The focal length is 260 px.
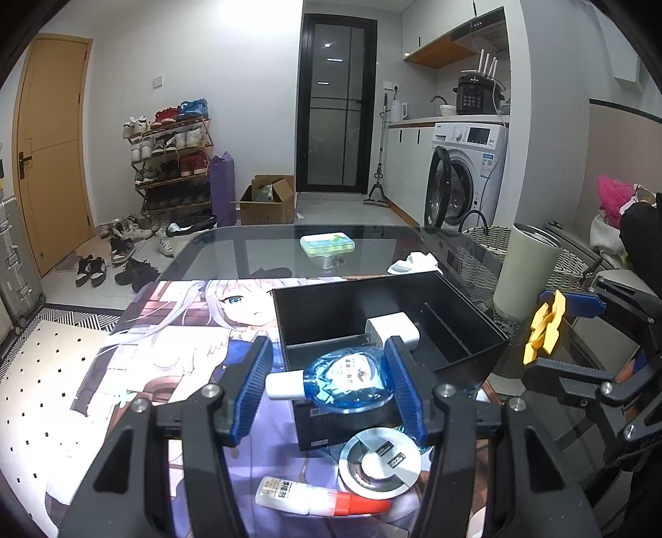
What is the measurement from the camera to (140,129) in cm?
123.8

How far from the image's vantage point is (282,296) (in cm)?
22.5

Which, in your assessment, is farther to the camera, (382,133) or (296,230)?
(382,133)

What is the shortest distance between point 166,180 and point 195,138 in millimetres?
382

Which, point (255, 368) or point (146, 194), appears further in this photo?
point (146, 194)

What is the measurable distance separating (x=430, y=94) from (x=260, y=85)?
5.904 feet

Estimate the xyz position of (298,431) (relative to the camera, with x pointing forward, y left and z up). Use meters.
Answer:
(0.138, 0.020, -0.098)

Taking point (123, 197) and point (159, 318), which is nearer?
point (159, 318)

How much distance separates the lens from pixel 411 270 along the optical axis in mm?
394

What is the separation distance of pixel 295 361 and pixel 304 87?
2658mm

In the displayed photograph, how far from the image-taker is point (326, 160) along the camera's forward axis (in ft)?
8.083

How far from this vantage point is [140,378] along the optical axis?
0.190 metres

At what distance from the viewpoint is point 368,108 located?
7.149 feet

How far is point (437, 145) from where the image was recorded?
124.1 centimetres

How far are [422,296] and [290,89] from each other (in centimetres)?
194.1

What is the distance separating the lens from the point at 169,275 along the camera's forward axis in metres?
0.369

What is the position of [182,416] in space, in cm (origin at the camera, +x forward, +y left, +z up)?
(6.0, 4.6, -4.4)

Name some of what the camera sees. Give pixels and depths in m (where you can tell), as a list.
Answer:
- printed anime mat (166, 331): 0.256 m
- red-capped glue tube (323, 498)
- round metal socket plate (380, 459): 0.140 m
- black divided organizer box (492, 335): 0.183 m
- blue eye-drop bottle (347, 381): 0.100 m
- white charger (393, 328): 0.245 m
